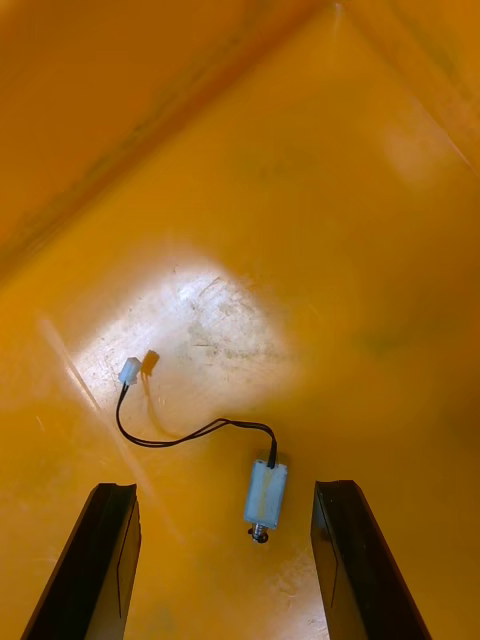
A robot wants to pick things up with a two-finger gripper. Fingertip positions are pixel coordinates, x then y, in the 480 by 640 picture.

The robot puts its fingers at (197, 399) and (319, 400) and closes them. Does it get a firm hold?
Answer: No

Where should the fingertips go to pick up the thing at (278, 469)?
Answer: [[218, 481], [317, 500]]

